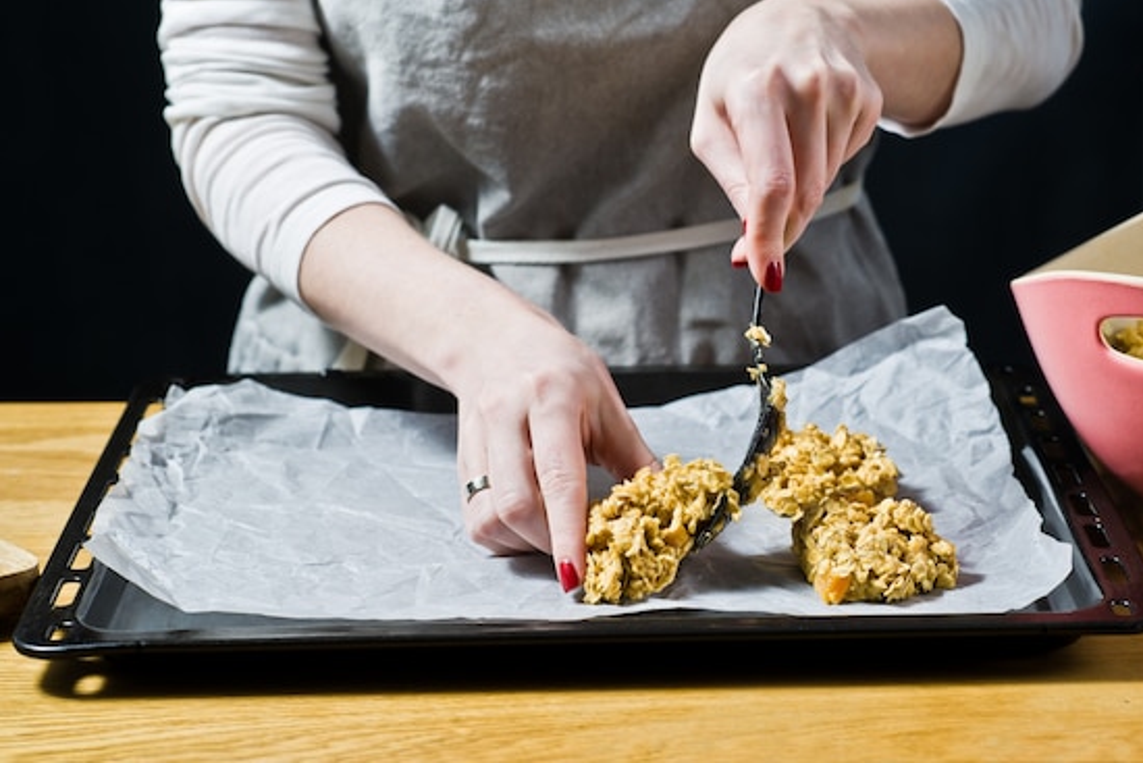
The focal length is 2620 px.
**How long is the white parchment paper at column 412, row 549 in m? Just the number.**
0.398

**how long is the thing, the oatmeal cookie dough at column 871, row 551
Answer in m. Just the number.**
0.065

**Not the pixel distance, the real one: how far is the metal spoon at column 759, row 435 from the white parchment paper at column 412, row 549 in m? Just the number.**
0.153

